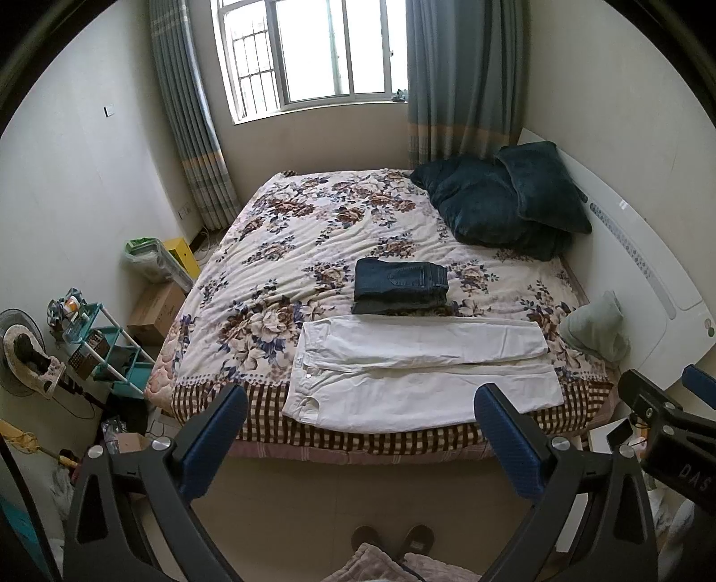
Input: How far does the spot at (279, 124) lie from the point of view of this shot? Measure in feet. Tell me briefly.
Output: It's 6.2 feet away.
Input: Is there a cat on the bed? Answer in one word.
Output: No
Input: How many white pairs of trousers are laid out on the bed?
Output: One pair
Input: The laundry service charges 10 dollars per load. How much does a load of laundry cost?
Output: A load of laundry costs 10 dollars.
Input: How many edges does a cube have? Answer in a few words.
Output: Twelve edges
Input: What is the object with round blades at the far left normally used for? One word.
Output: Cooling
